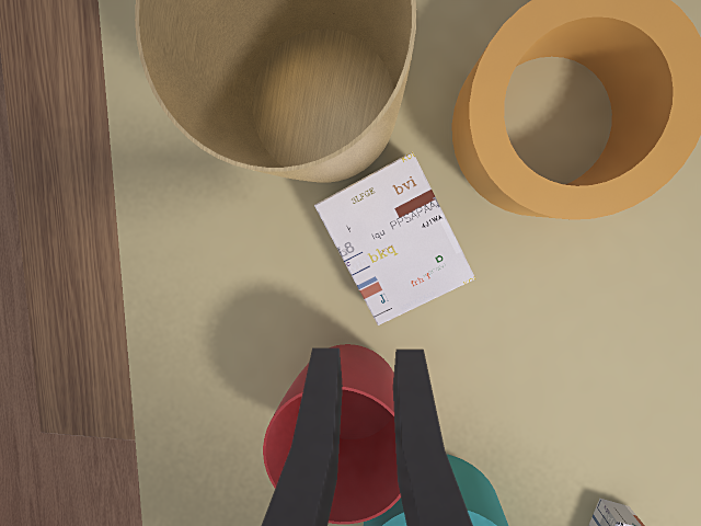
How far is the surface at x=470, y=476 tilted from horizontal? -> Approx. 90°.
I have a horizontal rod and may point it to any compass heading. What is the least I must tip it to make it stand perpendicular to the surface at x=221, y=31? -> Approx. 1°.
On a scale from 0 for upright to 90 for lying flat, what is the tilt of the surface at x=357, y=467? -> Approx. 4°.
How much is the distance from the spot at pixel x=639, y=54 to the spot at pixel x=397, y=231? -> Approx. 14.5 centimeters.
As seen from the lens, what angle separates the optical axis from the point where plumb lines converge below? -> Approx. 10°.
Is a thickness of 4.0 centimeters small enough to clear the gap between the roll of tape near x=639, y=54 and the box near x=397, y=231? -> Nope.
